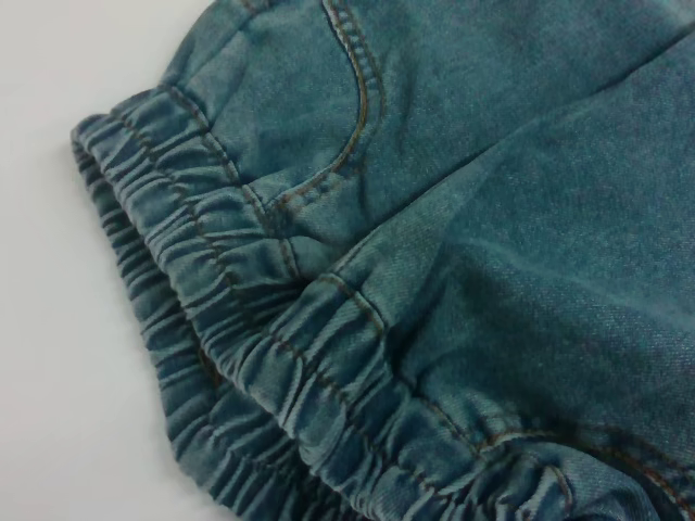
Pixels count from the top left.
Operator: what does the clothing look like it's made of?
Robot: it looks like denim.
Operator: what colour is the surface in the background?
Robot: it's a plain white or very light grey.
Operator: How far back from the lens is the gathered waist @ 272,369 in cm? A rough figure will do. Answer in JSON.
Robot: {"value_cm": 21}
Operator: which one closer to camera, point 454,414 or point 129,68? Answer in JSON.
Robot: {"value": "point 454,414"}
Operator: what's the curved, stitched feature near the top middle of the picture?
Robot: a pocket opening
